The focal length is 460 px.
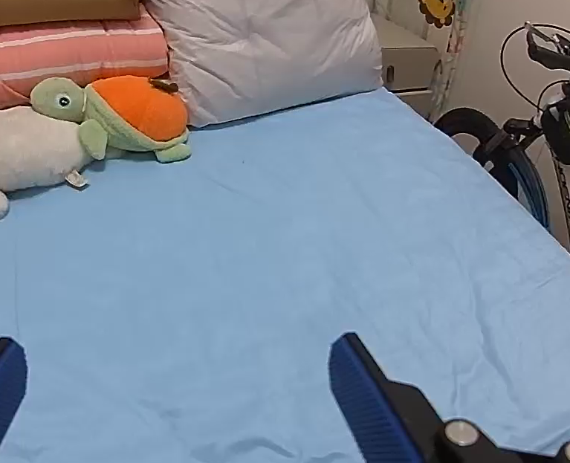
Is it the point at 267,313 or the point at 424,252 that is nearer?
the point at 267,313

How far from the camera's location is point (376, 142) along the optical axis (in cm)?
81.2

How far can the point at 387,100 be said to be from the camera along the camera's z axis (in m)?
0.951

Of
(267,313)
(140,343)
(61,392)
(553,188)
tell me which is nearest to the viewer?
(61,392)

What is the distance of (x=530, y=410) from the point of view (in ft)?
1.486

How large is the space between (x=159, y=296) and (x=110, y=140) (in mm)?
277

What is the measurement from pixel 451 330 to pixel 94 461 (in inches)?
16.55

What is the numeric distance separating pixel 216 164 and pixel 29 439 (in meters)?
0.476

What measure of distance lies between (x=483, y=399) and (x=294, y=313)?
0.245m

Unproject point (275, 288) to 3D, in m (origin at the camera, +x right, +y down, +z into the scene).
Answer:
(-0.010, 0.066, 0.532)

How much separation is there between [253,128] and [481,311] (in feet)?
1.561

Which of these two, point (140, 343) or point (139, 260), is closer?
point (140, 343)

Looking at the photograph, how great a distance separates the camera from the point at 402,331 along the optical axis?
516 mm

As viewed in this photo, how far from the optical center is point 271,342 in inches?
18.79

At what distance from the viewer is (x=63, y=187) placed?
59.7 cm

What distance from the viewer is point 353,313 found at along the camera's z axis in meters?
0.524

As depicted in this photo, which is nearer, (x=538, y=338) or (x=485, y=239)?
(x=538, y=338)

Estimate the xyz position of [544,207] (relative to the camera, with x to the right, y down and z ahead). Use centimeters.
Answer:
(62.8, -5.1, 96.5)

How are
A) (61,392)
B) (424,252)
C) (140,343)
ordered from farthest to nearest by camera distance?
1. (424,252)
2. (140,343)
3. (61,392)

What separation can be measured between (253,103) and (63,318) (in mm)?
492

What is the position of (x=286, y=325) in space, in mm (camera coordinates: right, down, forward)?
(4, 102, 498)

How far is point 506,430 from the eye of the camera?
0.432 metres

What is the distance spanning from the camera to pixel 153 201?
1.993ft
